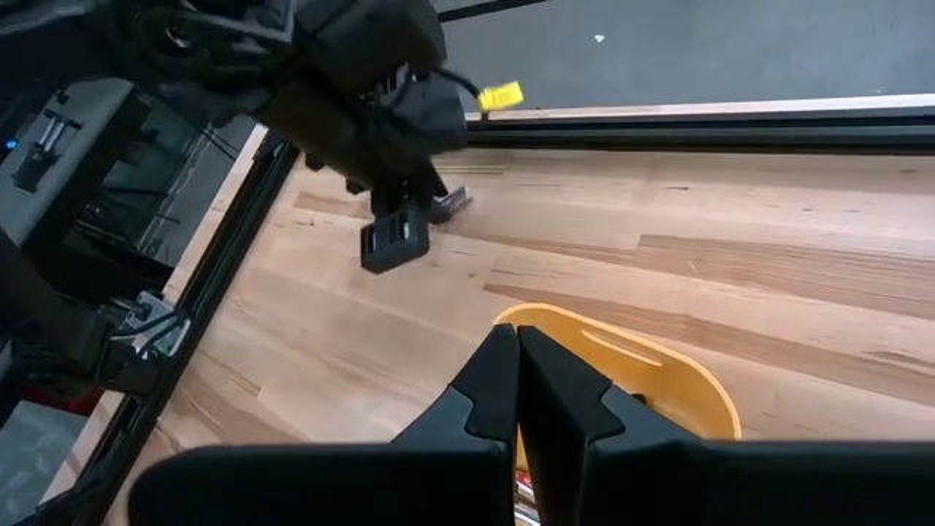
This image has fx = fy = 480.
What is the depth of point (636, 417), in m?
0.065
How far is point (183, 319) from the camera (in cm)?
62.9
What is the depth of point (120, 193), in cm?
313.2
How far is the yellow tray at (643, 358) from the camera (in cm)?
23.9
